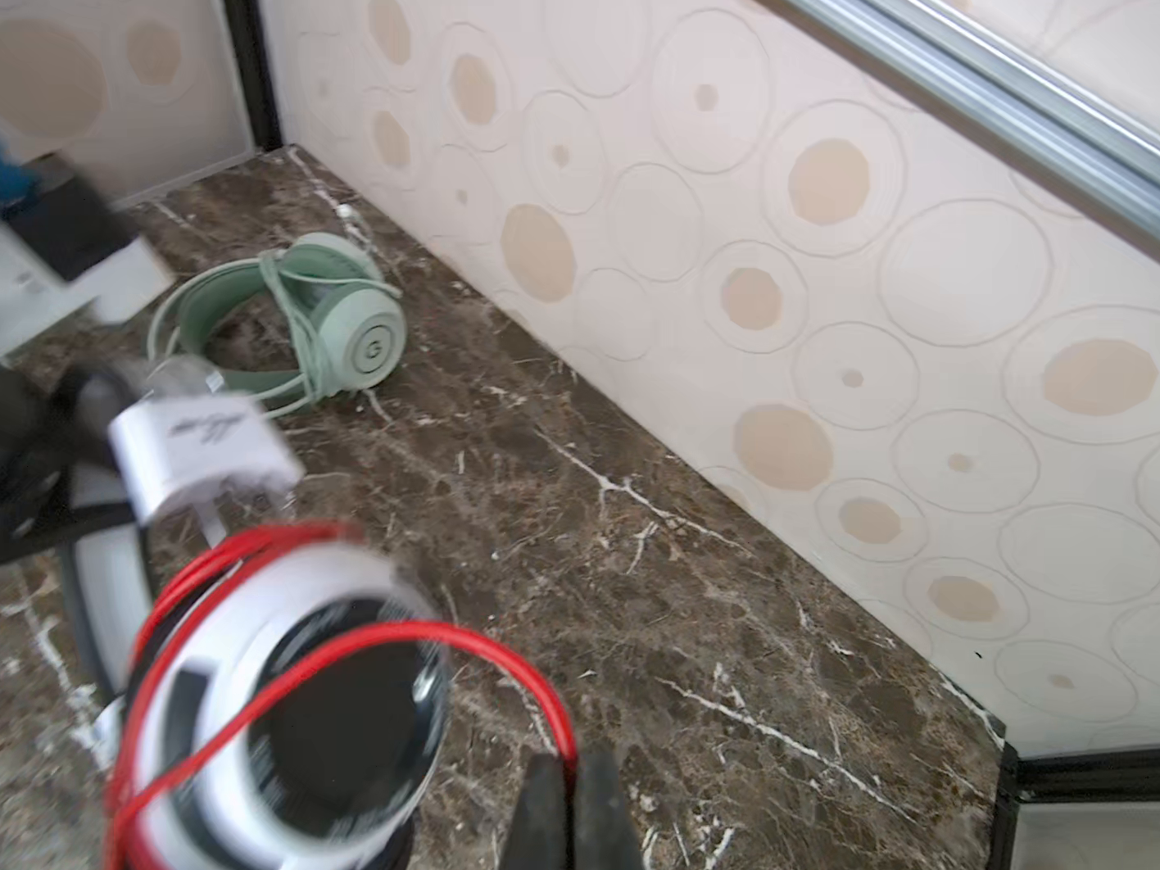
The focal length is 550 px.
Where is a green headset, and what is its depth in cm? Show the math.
Pixel: (329, 288)
Edge pixels: (250, 259), (303, 406)
Size in pixels = √((303 - 250)² + (406 - 259)²) = 156 px
True size ≈ 16.5 cm
Distance from the camera = focal length · true size / size in pixels = 550 · 16.5 / 156 = 58.2 cm
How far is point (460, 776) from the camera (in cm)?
44.6
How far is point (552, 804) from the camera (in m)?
0.08
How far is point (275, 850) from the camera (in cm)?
14.9
